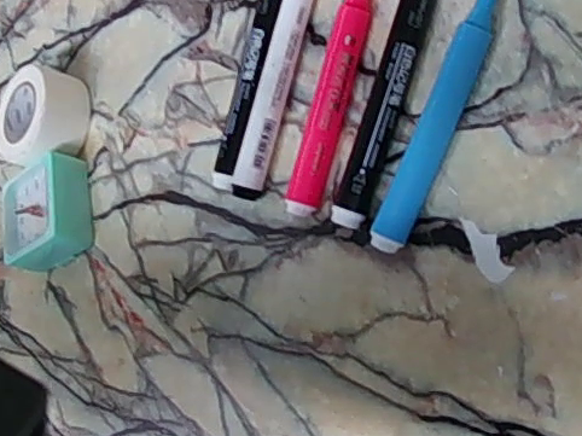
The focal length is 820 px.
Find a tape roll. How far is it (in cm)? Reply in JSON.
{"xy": [40, 108], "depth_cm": 50.7}
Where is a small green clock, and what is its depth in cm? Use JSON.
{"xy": [44, 210], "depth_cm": 48.4}
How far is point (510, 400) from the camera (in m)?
0.276
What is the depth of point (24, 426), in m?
0.102
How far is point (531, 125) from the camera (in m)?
0.302
